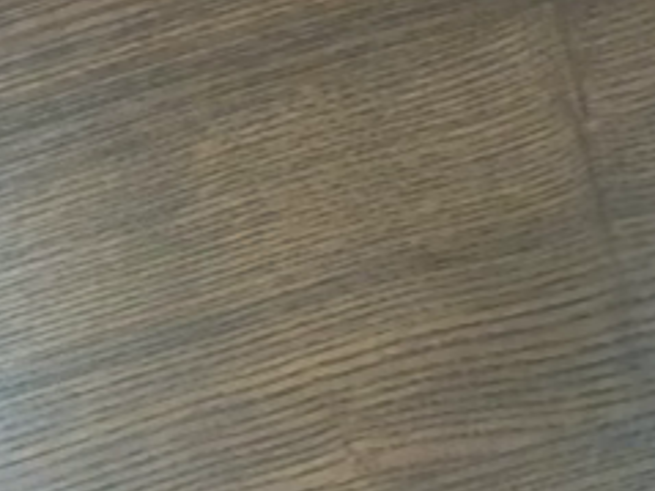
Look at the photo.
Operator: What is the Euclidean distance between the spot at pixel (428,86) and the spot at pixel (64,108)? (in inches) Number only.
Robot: 3.6
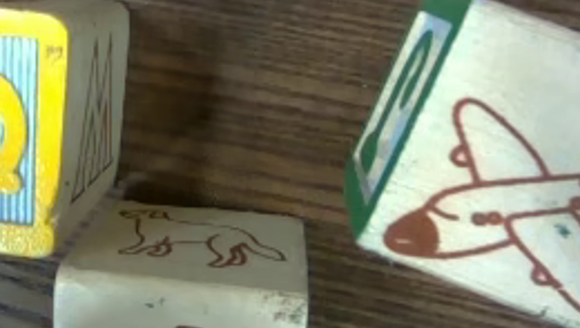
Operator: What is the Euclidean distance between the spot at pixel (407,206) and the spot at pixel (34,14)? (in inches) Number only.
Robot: 1.8
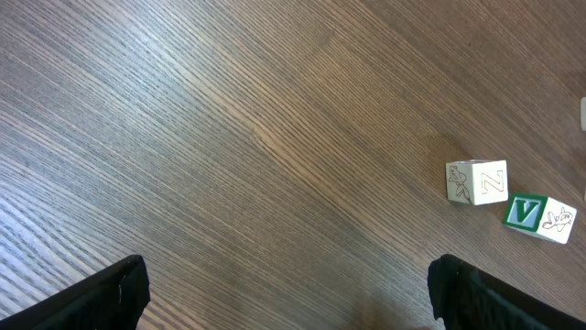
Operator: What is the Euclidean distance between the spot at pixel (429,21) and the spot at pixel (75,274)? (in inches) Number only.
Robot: 12.4
